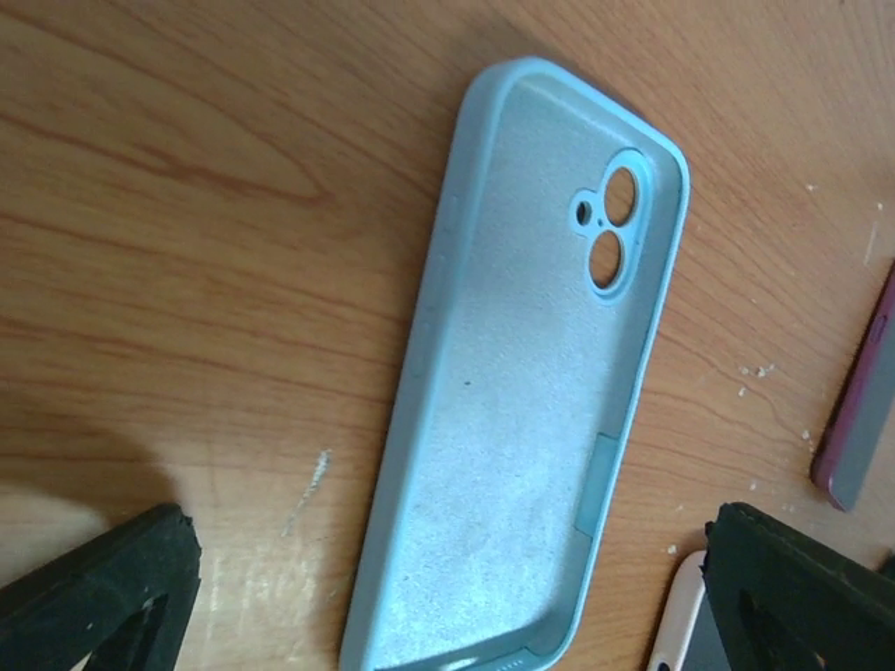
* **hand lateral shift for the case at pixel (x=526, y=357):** 19 millimeters to the right.
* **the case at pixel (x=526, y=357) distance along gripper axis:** 51 millimeters.
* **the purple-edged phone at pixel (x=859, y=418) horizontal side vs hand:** Right.
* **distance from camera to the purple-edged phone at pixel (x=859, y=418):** 305 millimeters.
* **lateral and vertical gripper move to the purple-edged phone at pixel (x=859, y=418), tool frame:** 231 millimeters to the right and 98 millimeters down.
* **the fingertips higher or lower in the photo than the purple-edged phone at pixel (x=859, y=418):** Lower.
